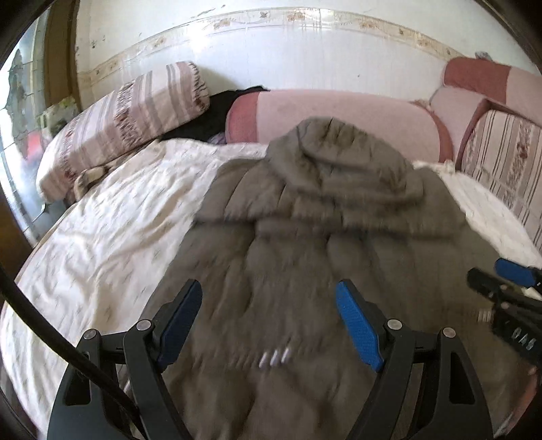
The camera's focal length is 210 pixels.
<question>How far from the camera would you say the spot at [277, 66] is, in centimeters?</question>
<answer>66.1 centimeters.</answer>
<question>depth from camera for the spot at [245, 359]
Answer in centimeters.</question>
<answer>15.1 centimeters.</answer>
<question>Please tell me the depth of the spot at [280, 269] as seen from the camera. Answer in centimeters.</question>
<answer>22.7 centimeters.</answer>
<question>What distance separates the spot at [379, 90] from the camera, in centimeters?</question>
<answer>67.6 centimeters.</answer>
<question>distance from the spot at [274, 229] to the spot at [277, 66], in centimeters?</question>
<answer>76.0 centimeters.</answer>
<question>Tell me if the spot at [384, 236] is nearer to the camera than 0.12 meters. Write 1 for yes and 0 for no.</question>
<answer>0</answer>
